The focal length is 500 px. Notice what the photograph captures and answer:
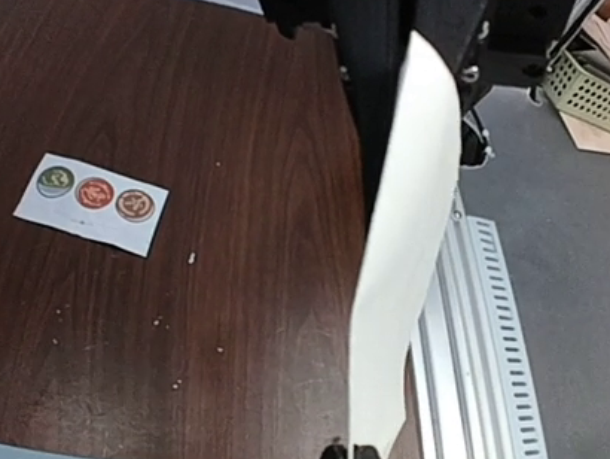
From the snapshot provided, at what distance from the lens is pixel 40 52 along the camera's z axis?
1.468ft

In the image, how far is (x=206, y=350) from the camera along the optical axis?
1.151ft

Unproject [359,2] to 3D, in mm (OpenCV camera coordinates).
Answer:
(12, -54, 111)

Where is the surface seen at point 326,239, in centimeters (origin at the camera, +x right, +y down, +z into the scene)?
(1.9, 0.8, 44.1)

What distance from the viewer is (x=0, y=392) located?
28.2 centimetres

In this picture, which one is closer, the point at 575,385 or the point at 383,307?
the point at 383,307

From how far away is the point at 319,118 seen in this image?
20.63 inches

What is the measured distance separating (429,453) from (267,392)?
0.135 metres

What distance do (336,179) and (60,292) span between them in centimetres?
27.4

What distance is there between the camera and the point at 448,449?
0.361m

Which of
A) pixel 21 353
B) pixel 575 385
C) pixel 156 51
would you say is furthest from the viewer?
pixel 156 51

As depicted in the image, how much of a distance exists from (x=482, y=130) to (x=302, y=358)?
393 millimetres

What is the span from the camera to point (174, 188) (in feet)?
1.370

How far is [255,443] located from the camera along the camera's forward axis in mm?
324

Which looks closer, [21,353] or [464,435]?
[21,353]

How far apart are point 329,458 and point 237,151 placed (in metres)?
0.397

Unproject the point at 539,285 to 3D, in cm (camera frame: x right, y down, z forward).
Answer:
(24.8, 6.1, 49.2)

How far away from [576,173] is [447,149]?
2.114ft

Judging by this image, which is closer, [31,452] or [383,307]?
[383,307]

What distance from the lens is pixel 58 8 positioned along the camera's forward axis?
19.32 inches

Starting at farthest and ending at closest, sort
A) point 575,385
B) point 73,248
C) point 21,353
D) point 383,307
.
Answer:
point 575,385 > point 73,248 > point 21,353 > point 383,307

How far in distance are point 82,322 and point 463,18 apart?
31.9 centimetres

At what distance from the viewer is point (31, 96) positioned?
416 mm
